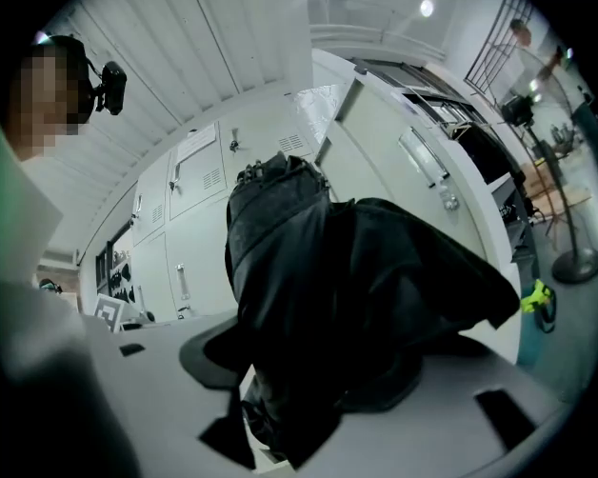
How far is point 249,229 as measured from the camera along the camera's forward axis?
77 millimetres

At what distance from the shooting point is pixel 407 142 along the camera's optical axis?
159 millimetres

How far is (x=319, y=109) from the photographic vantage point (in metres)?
0.47

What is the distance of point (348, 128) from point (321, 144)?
90 mm

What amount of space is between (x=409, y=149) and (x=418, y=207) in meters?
0.09

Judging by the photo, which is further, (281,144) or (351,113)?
(281,144)

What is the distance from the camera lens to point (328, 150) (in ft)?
1.08

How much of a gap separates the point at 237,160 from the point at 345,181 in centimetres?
34.8

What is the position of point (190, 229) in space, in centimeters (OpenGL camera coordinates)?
(-34.2, 2.8, -39.3)

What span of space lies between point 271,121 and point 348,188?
40.9 cm

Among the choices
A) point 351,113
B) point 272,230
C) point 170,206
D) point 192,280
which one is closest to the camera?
point 272,230

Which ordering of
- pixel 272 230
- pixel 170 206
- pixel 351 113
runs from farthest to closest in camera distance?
pixel 170 206, pixel 351 113, pixel 272 230

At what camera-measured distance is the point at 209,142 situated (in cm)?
46.2

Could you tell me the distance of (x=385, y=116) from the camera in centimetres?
17.1

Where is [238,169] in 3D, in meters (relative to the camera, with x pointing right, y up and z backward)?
(-0.192, 0.221, -0.408)

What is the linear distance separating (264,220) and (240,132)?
1.879ft

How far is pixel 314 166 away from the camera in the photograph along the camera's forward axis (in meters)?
0.39

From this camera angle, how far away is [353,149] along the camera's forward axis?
0.839 feet

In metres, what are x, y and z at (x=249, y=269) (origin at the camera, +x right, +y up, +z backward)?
(-0.025, -0.016, -0.071)

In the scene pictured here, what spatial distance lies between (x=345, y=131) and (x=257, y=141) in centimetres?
31.4

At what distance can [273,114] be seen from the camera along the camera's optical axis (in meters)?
0.45

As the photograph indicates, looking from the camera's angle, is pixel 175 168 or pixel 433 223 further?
pixel 175 168

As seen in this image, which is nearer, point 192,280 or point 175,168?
point 192,280
